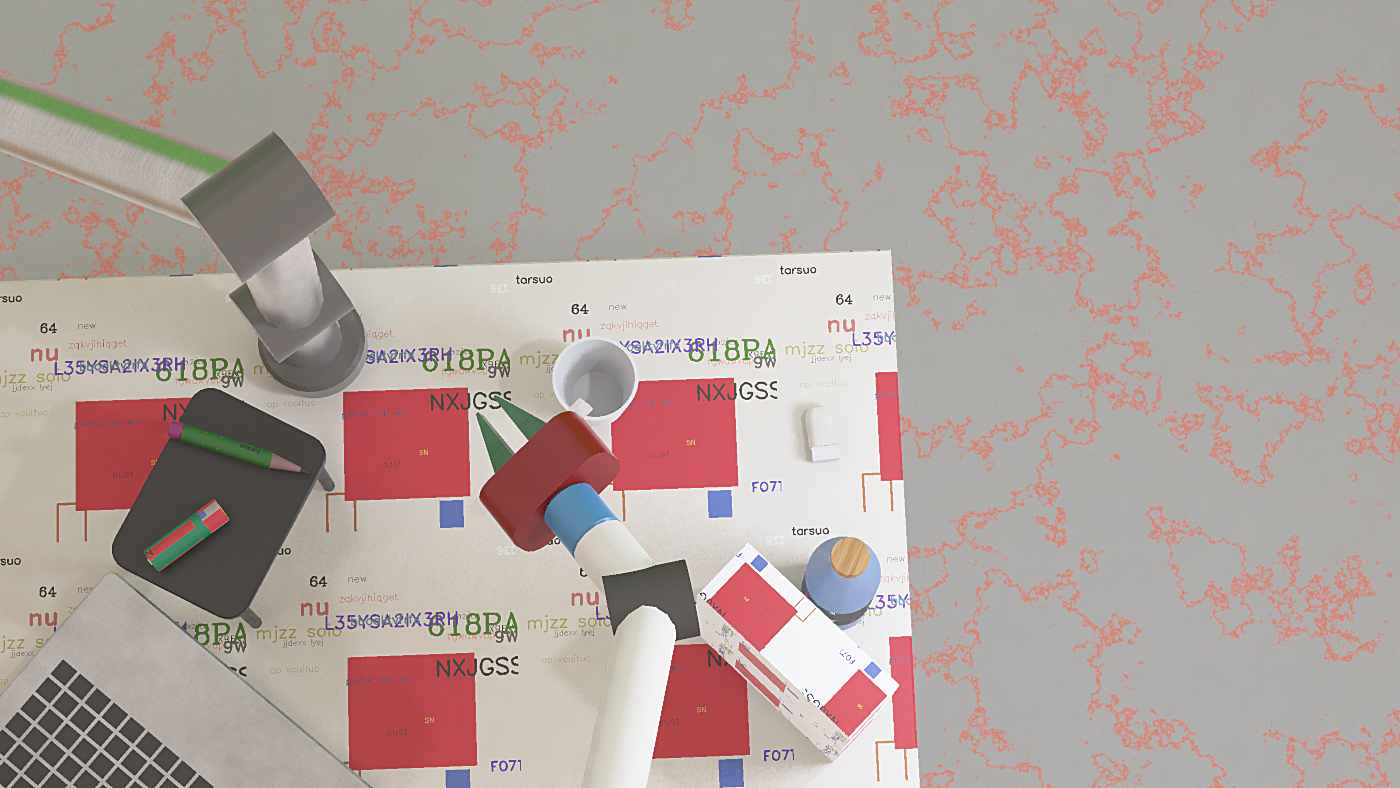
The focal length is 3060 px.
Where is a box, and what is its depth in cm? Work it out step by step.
Pixel: (791, 652)
Opposite edges: (713, 579), (867, 724)
Size in the image = √((867 - 713)² + (724 - 579)²) = 212 px
Actual size ≈ 16.3 cm
Distance = focal length × actual size / size in the image = 3060 × 16.3 / 212 = 235.3 cm
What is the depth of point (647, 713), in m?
2.142
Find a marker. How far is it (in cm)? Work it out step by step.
Pixel: (230, 447)
Opposite edges: (168, 427), (310, 472)
Size in the image = √((310 - 168)² + (472 - 427)²) = 149 px
Actual size ≈ 12.0 cm
Distance = focal length × actual size / size in the image = 3060 × 12.0 / 149 = 246.4 cm
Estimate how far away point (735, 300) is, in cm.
264.4
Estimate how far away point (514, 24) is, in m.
3.423
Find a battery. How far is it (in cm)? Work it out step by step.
Pixel: (186, 535)
Opposite edges: (149, 562), (221, 509)
Size in the image = √((221 - 149)² + (562 - 509)²) = 89 px
Actual size ≈ 7.0 cm
Distance = focal length × actual size / size in the image = 3060 × 7.0 / 89 = 240.7 cm
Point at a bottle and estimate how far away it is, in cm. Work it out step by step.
Pixel: (842, 580)
Opposite edges: (814, 550), (870, 603)
Size in the image = √((870 - 814)² + (603 - 550)²) = 77 px
Actual size ≈ 6.2 cm
Distance = focal length × actual size / size in the image = 3060 × 6.2 / 77 = 246.4 cm
